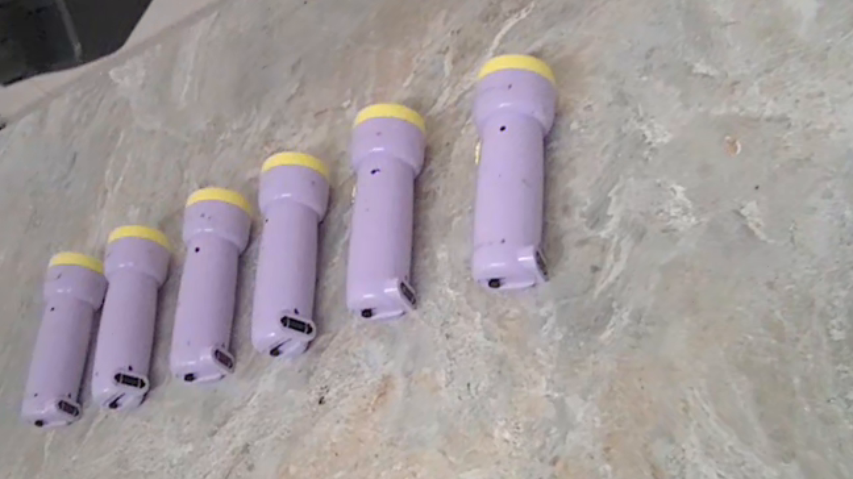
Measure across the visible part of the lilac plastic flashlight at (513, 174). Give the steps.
Real span ≈ 12.7 cm
Edges: (513, 289), (515, 56)
Span in the image = √((515 − 513)² + (289 − 56)²) = 233 px
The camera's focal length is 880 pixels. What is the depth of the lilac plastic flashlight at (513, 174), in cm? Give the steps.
Distance = focal length × real span / span in the image = 880 × 12.7 / 233 = 48.0 cm
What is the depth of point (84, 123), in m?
0.846
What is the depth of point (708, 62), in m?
0.465
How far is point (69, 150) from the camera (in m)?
0.843
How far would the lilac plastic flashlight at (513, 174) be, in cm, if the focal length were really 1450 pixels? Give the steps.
Distance = focal length × real span / span in the image = 1450 × 12.7 / 233 = 79.0 cm
